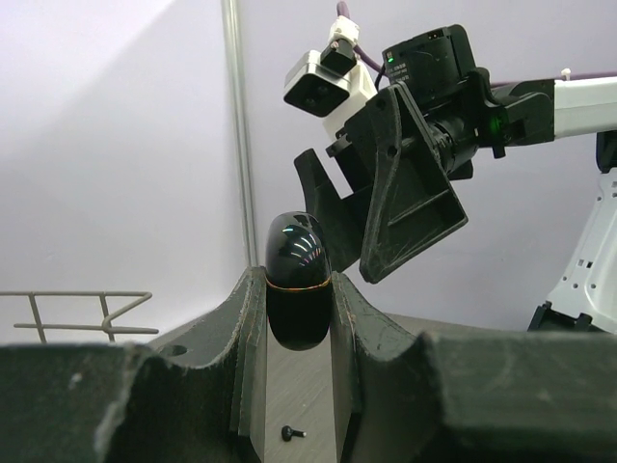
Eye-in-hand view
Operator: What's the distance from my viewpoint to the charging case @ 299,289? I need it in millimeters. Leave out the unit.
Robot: 119
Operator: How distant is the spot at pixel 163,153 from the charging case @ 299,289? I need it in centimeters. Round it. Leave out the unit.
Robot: 81
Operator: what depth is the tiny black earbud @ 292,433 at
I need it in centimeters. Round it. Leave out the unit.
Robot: 50
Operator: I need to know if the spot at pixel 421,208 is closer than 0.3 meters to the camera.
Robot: yep
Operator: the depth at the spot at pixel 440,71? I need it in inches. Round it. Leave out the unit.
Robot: 12
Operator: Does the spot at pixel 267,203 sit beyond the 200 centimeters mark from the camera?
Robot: nope
